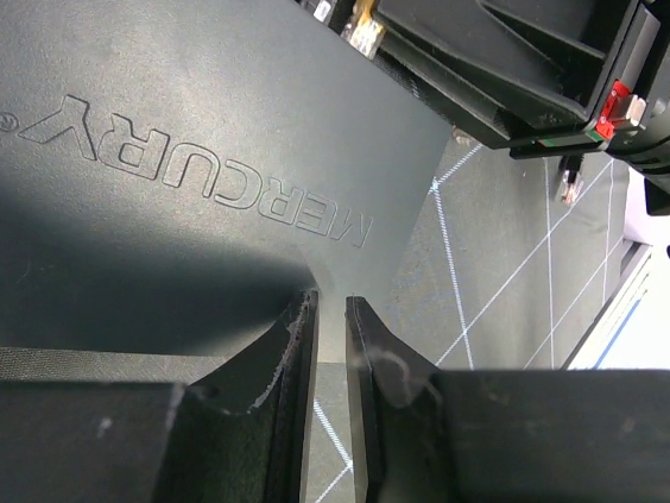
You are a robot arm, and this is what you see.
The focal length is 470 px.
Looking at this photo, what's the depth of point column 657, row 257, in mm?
545 millimetres

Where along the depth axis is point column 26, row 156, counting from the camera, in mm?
89 millimetres

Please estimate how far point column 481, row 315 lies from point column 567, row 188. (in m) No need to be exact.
0.10 metres

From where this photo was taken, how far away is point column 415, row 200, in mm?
174 millimetres

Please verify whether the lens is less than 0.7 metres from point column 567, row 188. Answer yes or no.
Yes

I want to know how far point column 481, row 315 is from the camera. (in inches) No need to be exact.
12 inches

